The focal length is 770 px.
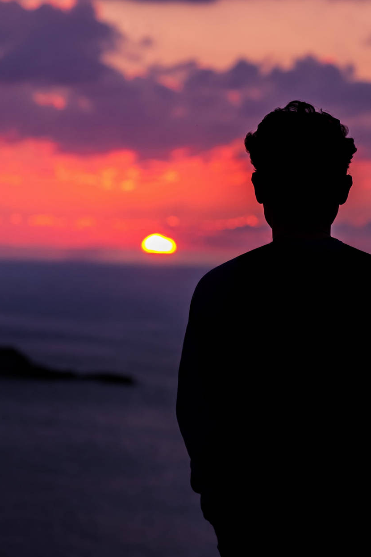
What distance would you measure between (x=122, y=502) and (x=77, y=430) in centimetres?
1873

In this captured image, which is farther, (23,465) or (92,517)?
(23,465)

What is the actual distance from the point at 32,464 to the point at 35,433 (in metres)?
7.14

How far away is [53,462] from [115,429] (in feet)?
23.6

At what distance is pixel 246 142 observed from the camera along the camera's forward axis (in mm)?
2447

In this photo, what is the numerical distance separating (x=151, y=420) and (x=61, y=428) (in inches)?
331

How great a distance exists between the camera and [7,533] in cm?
4795

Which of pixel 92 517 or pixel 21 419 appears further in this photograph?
pixel 21 419

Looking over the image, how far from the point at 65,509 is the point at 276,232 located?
53.6 m

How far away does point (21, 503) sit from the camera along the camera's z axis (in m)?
53.3

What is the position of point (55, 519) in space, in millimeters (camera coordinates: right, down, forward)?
(-8622, 15955, 50640)

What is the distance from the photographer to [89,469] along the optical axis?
202ft

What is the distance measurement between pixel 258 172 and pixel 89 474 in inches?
2387

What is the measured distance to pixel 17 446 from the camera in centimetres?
6738

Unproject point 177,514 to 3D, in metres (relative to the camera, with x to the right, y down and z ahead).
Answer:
(-0.56, 15.75, 50.77)

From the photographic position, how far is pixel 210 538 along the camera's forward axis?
49076 millimetres

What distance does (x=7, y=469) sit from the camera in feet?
202

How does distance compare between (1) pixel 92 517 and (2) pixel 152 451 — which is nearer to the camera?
(1) pixel 92 517

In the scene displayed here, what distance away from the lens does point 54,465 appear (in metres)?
64.3

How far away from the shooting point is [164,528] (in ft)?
157

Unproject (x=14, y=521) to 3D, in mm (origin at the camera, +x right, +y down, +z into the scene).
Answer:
(-11081, 15636, 49444)
